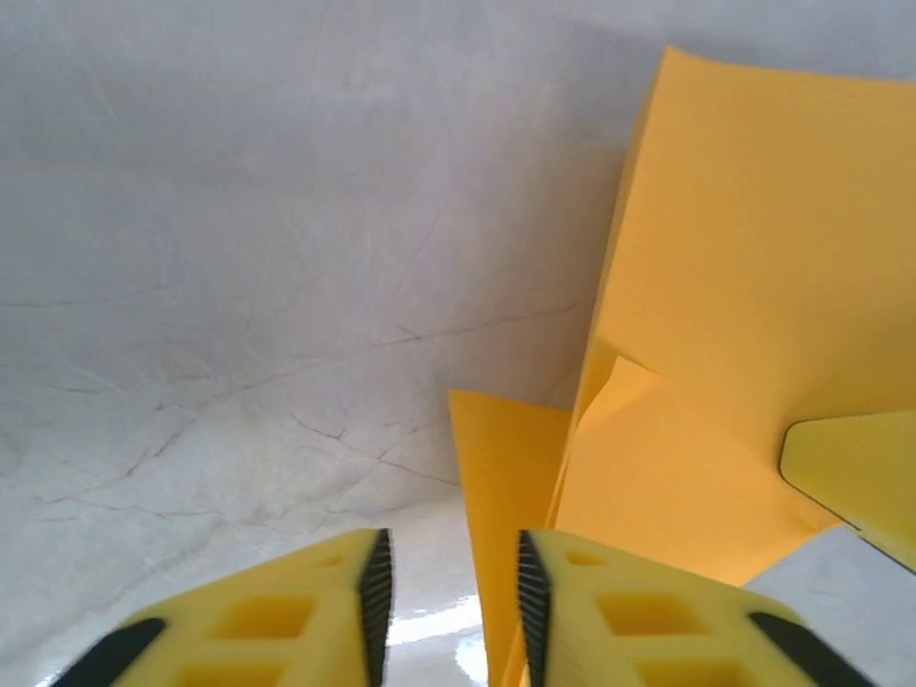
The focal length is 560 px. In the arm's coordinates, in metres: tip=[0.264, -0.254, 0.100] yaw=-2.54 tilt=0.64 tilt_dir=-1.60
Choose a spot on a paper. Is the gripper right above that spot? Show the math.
Paper: pixel (744, 288)
Going straight down, the gripper lands at: (339, 475)
Error right in the picture ≈ 0.106 m
Error up in the picture ≈ 0.055 m
Picture right, in the arm's axes = (cos(yaw), sin(yaw)) = (cos(-2.54), sin(-2.54)) = (-0.824, -0.566)
Picture up, in the arm's axes = (-sin(yaw), cos(yaw)) = (0.566, -0.824)
Move = error right × picture right + error up × picture up = 0.106 × (-0.824, -0.566) + 0.055 × (0.566, -0.824) = (-0.056, -0.105) m
Target = tip + move = (0.264, -0.254) + (-0.056, -0.105) = (0.208, -0.359) m
Length of the move = √((-0.056)² + (-0.105)²) = 0.119 m
Lined up (within 0.02 m)? 0.119 ≥ 0.02, so no
